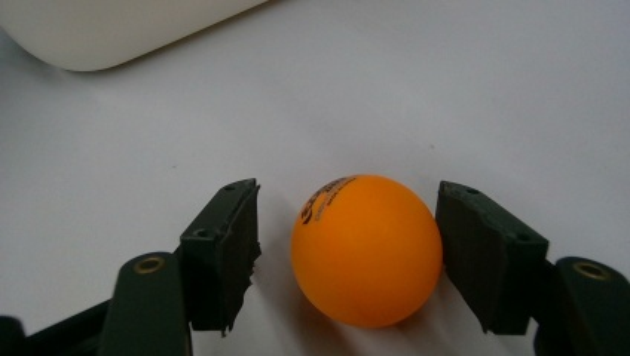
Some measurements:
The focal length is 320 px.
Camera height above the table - 10.6 centimetres
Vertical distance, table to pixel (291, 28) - 0.0 centimetres
